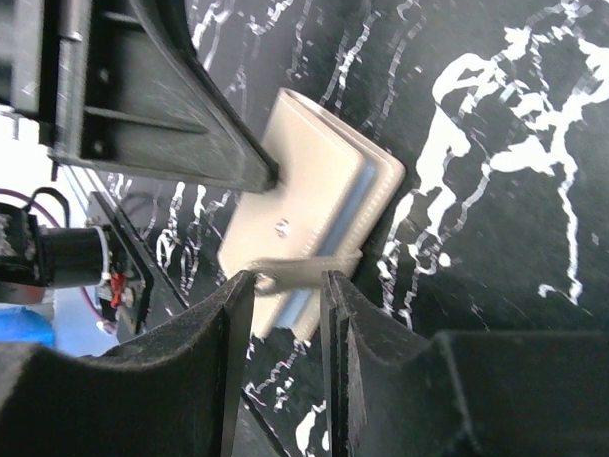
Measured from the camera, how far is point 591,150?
0.11 m

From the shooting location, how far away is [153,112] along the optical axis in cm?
17.1

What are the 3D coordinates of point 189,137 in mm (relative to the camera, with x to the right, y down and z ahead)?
(-51, -40, 174)

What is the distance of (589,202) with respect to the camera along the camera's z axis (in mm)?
114

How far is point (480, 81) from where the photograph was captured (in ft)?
0.45

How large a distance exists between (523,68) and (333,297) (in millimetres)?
97

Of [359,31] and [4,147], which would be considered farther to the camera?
[4,147]

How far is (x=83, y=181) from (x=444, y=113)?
1.697 ft

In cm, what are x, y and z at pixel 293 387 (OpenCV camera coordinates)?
(-0.6, 8.6, 21.3)

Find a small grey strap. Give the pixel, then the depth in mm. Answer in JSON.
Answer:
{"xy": [299, 269], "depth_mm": 155}

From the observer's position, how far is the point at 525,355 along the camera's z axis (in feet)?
0.11

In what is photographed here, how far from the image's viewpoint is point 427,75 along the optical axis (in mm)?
152

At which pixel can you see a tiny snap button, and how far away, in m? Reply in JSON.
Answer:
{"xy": [279, 227], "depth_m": 0.183}

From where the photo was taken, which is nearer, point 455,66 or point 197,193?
point 455,66

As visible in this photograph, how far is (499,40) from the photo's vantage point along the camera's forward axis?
13.2 cm

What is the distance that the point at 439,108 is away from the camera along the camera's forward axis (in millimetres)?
148

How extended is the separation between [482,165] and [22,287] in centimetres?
38.1

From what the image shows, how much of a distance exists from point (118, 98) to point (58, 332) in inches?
24.85
